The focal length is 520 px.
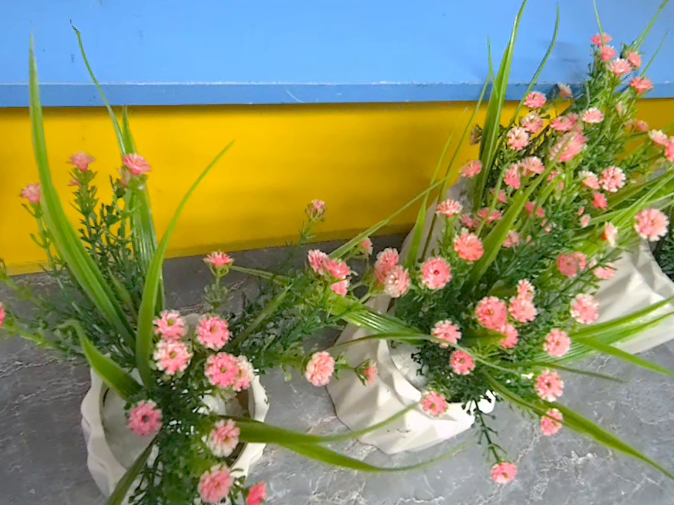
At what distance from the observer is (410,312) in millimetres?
242

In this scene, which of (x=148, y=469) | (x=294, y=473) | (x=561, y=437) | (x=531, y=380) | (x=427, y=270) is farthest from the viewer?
(x=561, y=437)

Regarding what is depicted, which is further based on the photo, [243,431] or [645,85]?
[645,85]

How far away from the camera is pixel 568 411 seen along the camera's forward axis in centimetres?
23.3

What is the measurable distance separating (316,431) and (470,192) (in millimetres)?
163

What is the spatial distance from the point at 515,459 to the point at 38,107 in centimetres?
34.0

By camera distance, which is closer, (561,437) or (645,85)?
(645,85)

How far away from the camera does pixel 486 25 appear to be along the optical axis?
32.5 centimetres

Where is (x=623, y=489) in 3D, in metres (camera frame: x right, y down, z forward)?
(0.203, 0.160, 0.371)

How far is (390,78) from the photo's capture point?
0.908 feet

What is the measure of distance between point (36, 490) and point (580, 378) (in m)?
0.379

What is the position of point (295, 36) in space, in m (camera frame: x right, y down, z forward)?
(-0.022, -0.099, 0.270)

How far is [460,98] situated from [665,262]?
0.184m

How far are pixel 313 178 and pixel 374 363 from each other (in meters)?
0.173

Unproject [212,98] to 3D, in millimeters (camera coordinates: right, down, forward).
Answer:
(-58, -65, 245)

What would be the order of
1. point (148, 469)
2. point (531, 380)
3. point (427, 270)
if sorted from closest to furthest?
point (148, 469)
point (427, 270)
point (531, 380)

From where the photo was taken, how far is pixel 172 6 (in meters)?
0.253

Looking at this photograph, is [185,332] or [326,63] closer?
[185,332]

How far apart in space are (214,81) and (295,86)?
0.128 feet

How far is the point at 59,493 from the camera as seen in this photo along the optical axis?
0.853ft

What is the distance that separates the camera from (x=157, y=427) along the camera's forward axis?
156 mm

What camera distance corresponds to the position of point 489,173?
30.4cm

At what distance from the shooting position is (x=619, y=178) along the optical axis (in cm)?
25.3
